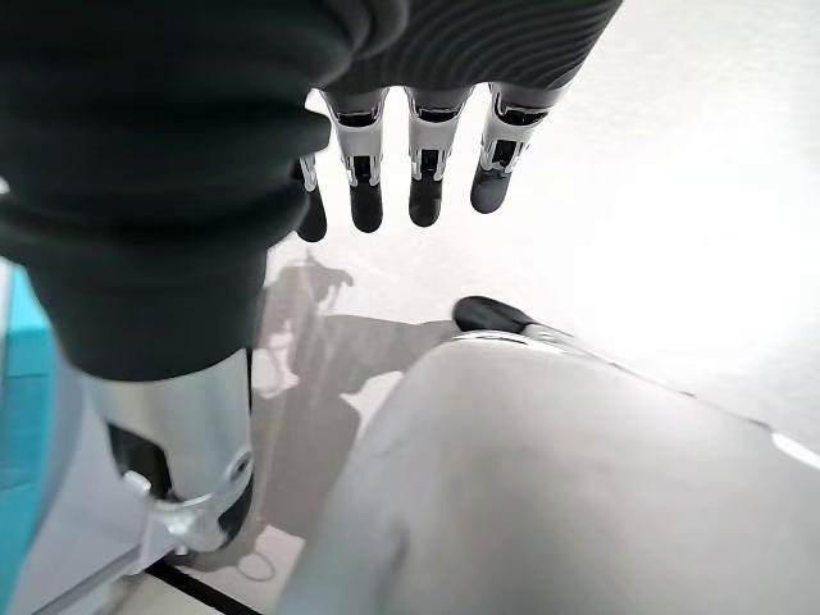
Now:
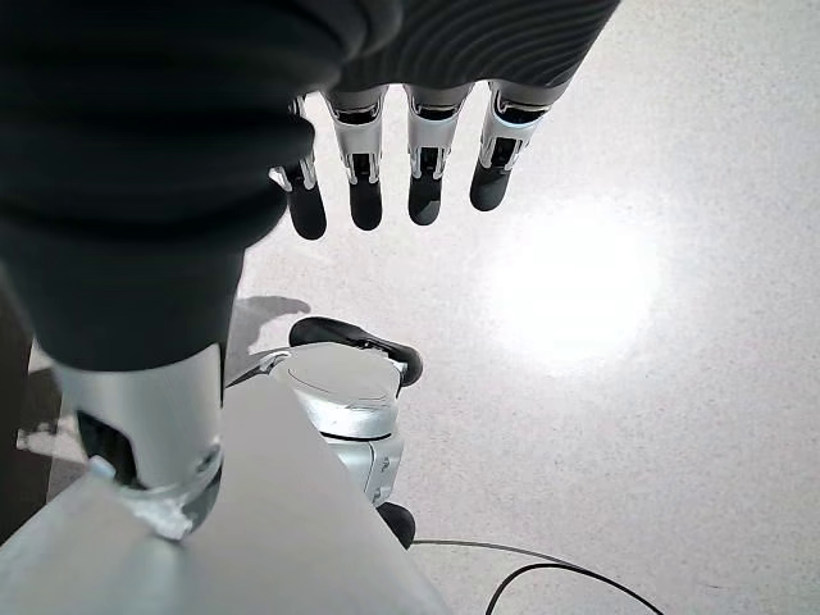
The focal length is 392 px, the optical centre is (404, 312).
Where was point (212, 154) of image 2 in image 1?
on the gripper
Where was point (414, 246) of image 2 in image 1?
[585, 234]
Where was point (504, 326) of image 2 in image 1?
[679, 320]
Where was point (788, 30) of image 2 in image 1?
out of view
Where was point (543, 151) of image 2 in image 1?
[746, 133]
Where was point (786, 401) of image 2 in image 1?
out of view
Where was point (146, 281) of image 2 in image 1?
on the gripper
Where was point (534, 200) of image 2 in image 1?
[730, 187]
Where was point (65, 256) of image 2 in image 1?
on the gripper
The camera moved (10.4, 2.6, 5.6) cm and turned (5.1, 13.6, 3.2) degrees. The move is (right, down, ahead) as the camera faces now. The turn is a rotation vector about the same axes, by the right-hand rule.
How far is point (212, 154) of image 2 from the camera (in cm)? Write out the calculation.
Match in image 1: it moves with the camera, so can't triangulate
Depth ≈ 3.8 cm
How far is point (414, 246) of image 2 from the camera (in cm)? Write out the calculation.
Match in image 1: (585, 234)
Lens distortion: small
Without the rotation = (585, 234) rotated by (-5.1, -13.6, -3.2) degrees = (477, 268)
Disparity in x = 477 − 414 = 63 px
Pixels from centre = 477 − 404 = 73 px
Depth = (focal length × move right − pixels from centre × move ahead) ÷ disparity = (392 × 10.4 − 73 × 5.6) ÷ 63 = (4076.8 − 408.8) ÷ 63 = 3668 ÷ 63 = 58.2 cm
